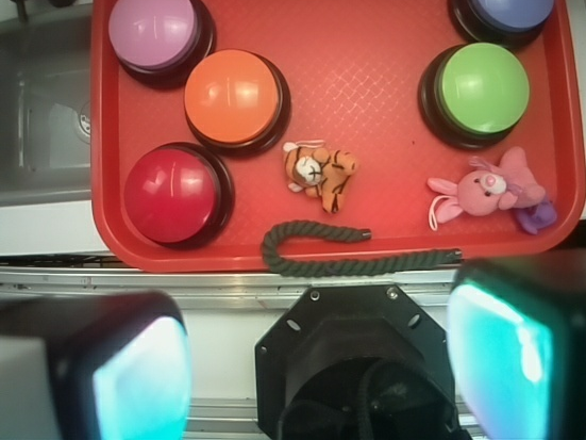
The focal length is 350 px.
If you sort the tiger and the orange button at 231,96 by x ascending, which is at index 0, the orange button at 231,96 or the tiger? the orange button
For an observer opposite the camera and looking at it, does the orange button at 231,96 appear to the right of the tiger? yes
